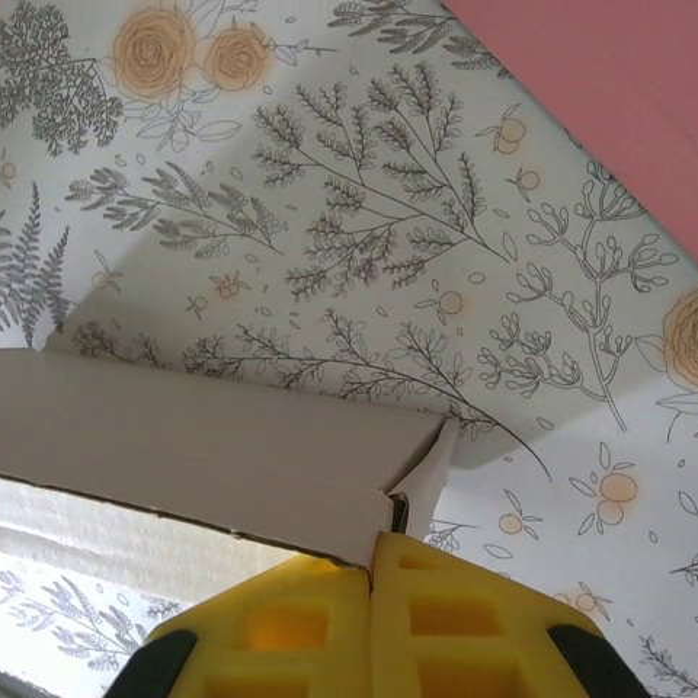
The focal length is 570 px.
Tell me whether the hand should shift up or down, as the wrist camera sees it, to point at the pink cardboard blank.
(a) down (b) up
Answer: b
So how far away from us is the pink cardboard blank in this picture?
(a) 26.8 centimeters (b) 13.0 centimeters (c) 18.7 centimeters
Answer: c
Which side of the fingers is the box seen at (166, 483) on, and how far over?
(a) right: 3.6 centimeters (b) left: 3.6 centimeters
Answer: b
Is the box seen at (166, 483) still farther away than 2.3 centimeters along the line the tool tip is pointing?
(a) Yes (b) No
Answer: b
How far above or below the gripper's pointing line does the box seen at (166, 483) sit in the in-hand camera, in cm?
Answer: up: 0.8 centimeters
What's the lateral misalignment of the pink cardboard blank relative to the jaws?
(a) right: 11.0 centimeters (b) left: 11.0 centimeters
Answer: a
